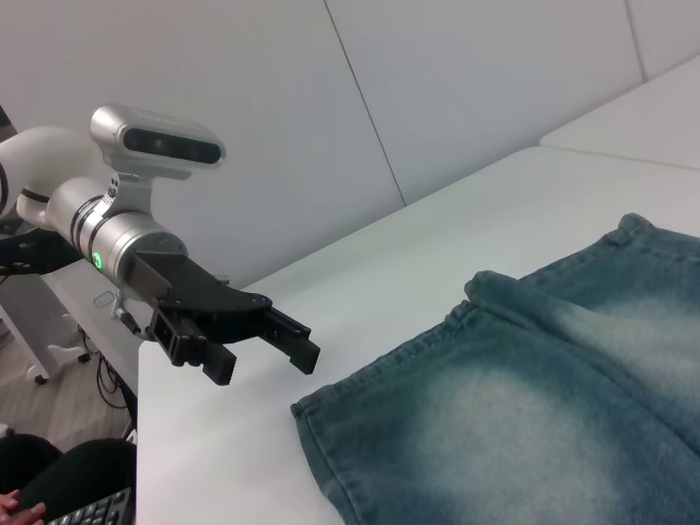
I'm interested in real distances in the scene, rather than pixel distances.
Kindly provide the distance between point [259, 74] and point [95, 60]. 18.8 centimeters
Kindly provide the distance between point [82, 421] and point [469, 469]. 255.3 centimeters
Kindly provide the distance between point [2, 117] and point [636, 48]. 83.7 centimeters
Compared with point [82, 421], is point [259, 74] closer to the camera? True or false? true
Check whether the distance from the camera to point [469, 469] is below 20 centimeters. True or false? false
